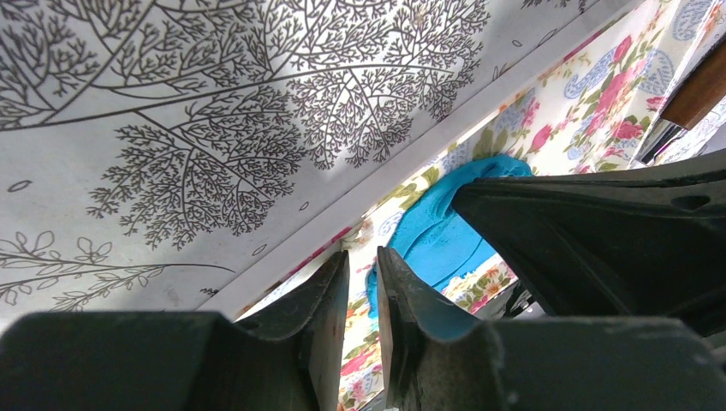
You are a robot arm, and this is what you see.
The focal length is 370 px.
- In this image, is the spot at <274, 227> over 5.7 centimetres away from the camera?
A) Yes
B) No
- A)
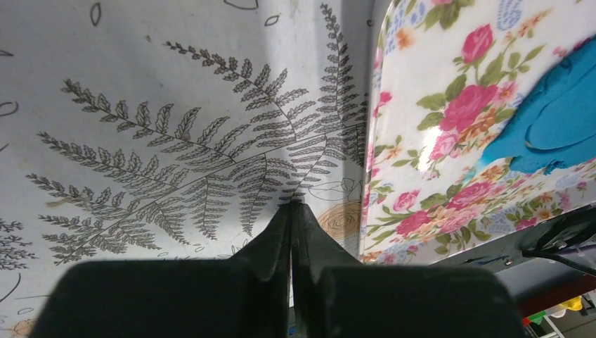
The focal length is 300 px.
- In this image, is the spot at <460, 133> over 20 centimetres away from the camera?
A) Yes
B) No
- B)
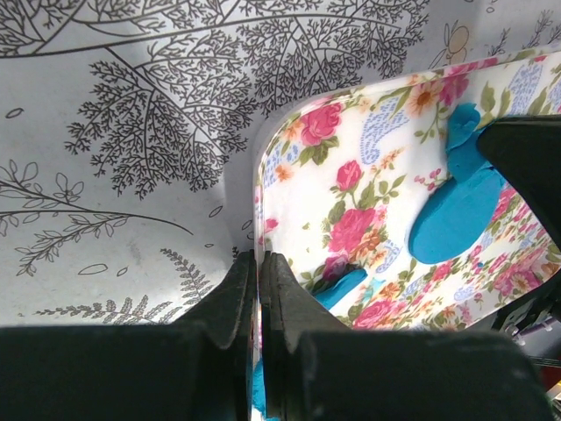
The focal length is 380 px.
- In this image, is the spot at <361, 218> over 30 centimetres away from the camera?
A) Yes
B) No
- B)
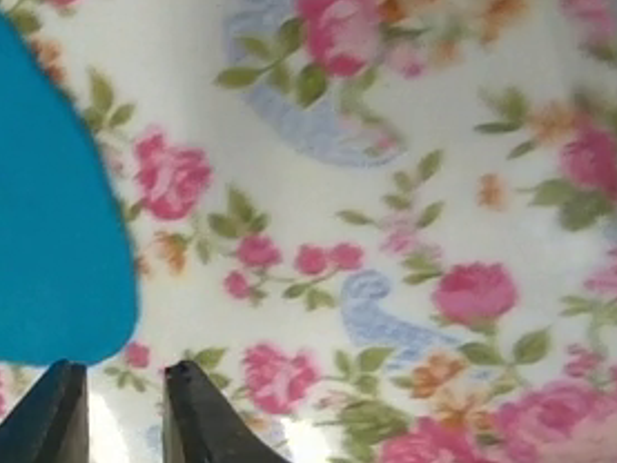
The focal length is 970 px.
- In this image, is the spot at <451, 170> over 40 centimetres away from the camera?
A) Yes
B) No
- B)
